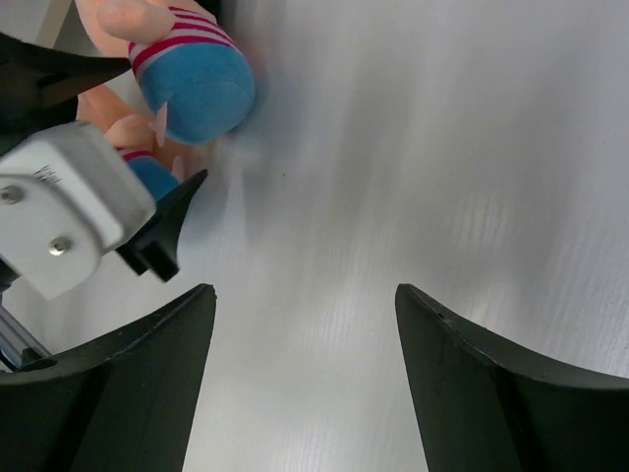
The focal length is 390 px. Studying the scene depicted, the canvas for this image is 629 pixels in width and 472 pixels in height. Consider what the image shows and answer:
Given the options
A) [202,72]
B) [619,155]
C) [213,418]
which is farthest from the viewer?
[213,418]

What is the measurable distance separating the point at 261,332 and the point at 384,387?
106 millimetres

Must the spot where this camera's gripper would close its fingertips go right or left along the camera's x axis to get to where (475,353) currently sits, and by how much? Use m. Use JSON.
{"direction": "right", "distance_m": 0.038}

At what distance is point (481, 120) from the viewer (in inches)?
8.02

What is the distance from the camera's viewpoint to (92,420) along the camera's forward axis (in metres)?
0.065

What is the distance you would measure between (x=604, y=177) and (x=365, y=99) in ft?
0.446

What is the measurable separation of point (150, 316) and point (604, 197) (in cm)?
19.6

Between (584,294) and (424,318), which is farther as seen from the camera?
(584,294)

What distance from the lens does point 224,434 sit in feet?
1.085

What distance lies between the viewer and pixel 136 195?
0.146 m

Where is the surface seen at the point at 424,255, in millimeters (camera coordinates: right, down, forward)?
(64, 9, 224)

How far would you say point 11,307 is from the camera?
62.6cm

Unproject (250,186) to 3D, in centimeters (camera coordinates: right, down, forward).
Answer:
(-5.0, -4.1, 30.3)

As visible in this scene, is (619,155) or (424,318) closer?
(424,318)

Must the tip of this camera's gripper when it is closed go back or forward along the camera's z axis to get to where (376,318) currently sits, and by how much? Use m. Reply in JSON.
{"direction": "forward", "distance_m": 0.094}

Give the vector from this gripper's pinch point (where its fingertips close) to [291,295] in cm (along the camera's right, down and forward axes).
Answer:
(-1.3, 2.1, 13.4)

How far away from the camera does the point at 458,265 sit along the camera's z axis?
0.213 meters

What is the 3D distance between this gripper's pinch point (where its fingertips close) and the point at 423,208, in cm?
10.7

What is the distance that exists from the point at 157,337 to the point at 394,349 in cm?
17.4

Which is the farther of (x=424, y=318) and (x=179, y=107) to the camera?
(x=179, y=107)

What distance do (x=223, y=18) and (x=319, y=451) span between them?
0.345 metres

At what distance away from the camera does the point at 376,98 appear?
238 mm

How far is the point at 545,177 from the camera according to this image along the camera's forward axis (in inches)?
7.38

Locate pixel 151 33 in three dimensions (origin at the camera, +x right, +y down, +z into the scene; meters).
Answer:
(-0.094, -0.119, 0.220)

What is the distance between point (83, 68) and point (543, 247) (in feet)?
0.860

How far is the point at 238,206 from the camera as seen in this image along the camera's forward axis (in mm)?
311

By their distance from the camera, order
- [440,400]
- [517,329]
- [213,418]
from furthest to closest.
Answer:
1. [213,418]
2. [517,329]
3. [440,400]
